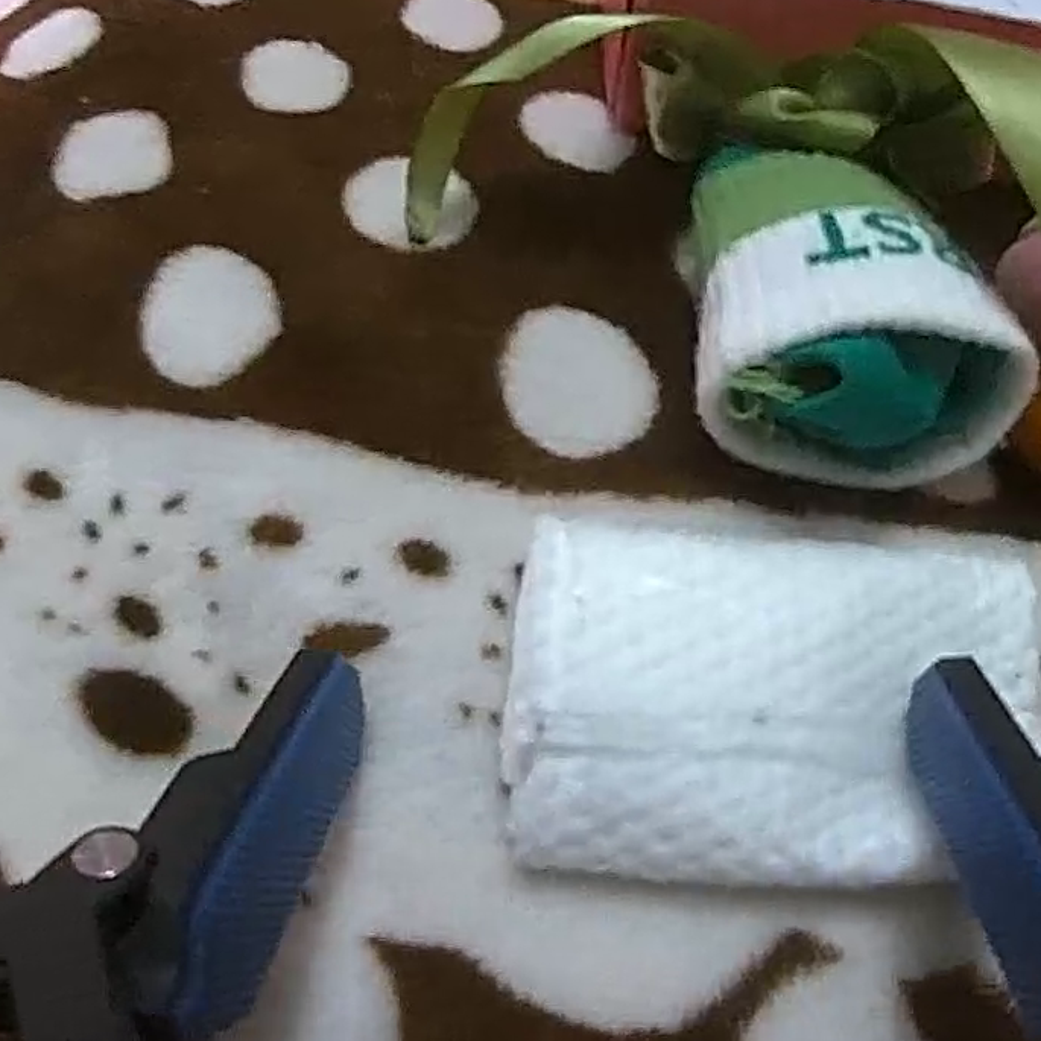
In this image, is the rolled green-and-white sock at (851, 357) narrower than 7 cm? yes
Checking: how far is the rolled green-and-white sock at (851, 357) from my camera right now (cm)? 12.8 cm
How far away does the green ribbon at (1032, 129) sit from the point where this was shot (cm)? 12.6 cm
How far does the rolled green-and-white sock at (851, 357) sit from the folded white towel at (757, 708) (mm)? 51 mm
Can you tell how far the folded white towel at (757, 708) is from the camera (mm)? 106 mm
